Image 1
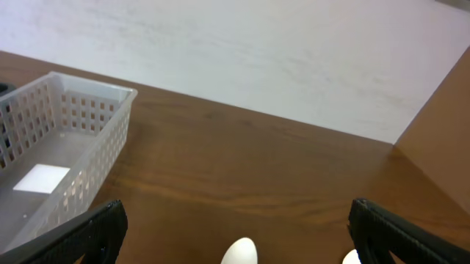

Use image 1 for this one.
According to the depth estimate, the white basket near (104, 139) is 26 centimeters from the camera.
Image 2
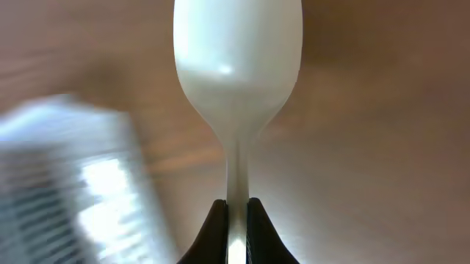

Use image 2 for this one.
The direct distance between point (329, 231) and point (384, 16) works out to 22 centimeters.
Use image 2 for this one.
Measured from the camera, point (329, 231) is 25 centimeters away.
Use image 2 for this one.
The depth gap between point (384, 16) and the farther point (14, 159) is 4 centimeters.
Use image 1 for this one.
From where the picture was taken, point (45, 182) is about 28 centimeters away.
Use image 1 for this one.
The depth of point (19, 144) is 30 centimeters.
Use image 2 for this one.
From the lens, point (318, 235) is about 25 centimeters away.
